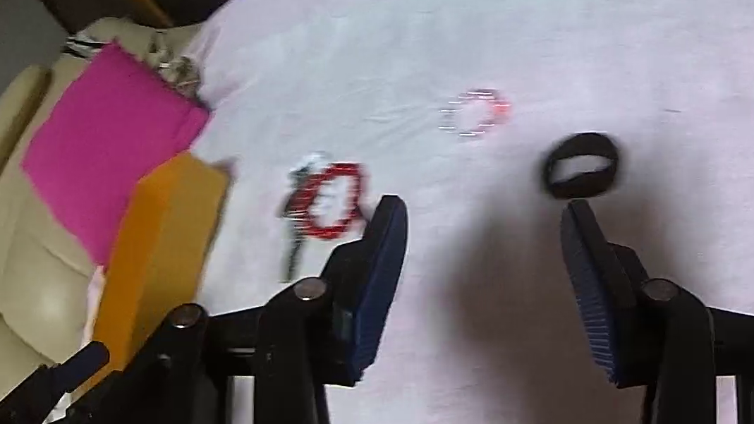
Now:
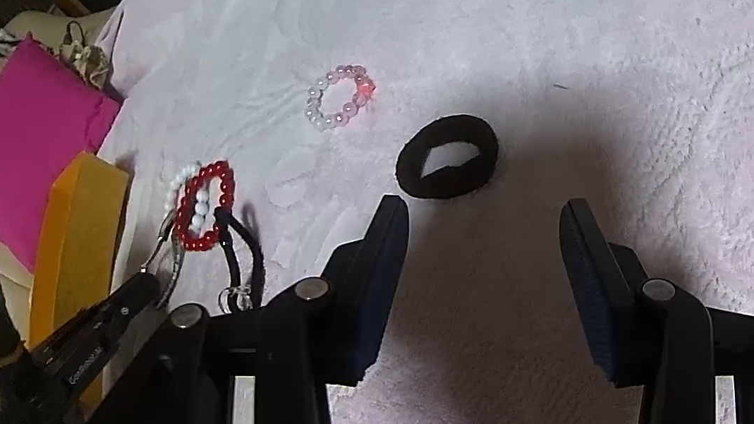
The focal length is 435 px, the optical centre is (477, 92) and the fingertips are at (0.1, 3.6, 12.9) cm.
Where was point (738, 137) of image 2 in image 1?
out of view
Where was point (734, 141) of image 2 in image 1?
out of view
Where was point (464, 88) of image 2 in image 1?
[590, 110]
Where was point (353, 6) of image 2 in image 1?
[478, 39]
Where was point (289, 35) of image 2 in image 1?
[414, 60]
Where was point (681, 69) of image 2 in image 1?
out of view
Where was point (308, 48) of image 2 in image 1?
[437, 72]
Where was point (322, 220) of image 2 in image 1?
[457, 220]
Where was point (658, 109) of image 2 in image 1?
[751, 129]
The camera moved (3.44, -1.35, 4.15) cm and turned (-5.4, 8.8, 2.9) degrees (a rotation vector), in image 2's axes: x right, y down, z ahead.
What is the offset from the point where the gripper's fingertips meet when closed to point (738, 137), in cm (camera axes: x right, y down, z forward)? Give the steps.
In image 1: out of view, so can't triangulate
Depth ≈ 14.2 cm
Right of the camera ≈ 9.8 cm
Down from the camera ≈ 1.7 cm
From the fingertips = (right, down, depth) - fingertips = (9.8, 1.7, 14.2) - (0.1, 3.6, 12.9) = (9.7, -1.9, 1.3) cm
Between the fingers? no
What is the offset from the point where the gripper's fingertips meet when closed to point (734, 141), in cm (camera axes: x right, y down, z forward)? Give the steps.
In image 1: out of view, so can't triangulate
Depth ≈ 14.2 cm
Right of the camera ≈ 9.6 cm
Down from the camera ≈ 1.8 cm
From the fingertips = (right, down, depth) - fingertips = (9.6, 1.8, 14.2) - (0.1, 3.6, 12.9) = (9.5, -1.8, 1.3) cm
Between the fingers? no
